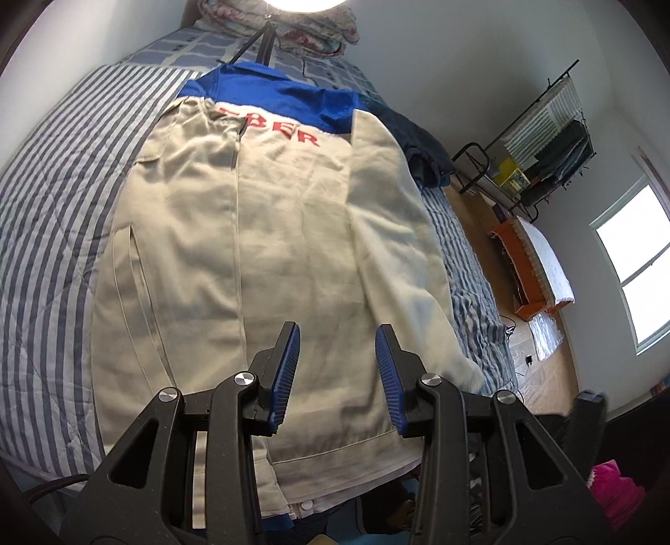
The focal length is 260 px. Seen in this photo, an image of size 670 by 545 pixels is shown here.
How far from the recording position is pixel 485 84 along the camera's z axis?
1.48 metres

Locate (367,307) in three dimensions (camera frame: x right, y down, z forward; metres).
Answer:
(0.042, 0.051, 0.312)

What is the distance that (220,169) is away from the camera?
0.28 metres

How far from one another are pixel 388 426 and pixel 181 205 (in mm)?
322

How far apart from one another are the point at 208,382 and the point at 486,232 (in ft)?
7.36

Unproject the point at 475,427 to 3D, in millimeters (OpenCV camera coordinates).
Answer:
(48, 54, 65)

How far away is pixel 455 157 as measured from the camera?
7.015 feet

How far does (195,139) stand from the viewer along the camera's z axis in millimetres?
269

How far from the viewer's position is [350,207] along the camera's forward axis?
0.39 m

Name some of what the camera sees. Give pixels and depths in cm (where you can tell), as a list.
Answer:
- beige jacket (260, 234): 28.2 cm
- tripod (262, 45)
- orange box (524, 260): 152.4 cm
- dark blue garment (423, 150): 55.4 cm
- striped bed (45, 234)
- clothes rack (545, 138)

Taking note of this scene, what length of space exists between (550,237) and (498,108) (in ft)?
6.75

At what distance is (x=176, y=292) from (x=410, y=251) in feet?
1.06

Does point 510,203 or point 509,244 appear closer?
point 509,244

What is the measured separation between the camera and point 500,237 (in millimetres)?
1712

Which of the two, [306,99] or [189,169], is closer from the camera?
[189,169]

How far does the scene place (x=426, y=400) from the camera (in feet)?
0.24

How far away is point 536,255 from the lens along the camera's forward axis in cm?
144.6

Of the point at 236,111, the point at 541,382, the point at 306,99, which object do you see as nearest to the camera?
the point at 236,111
